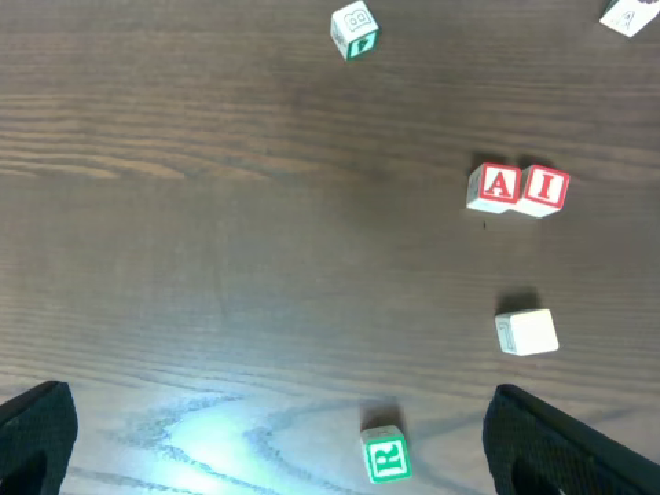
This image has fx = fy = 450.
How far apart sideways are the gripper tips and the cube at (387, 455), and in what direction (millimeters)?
Just about 80 millimeters right.
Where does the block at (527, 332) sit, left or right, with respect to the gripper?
Right for the block at (527, 332).
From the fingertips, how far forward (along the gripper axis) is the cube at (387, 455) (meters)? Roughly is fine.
0.15 meters or so.
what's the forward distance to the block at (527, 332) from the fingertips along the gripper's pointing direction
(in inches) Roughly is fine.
8 inches or so.
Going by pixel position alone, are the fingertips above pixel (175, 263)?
No.
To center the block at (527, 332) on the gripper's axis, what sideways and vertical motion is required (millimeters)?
Shift 186 millimeters right and 128 millimeters down.
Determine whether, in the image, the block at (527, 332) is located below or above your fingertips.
In the image, the block at (527, 332) is above the fingertips.
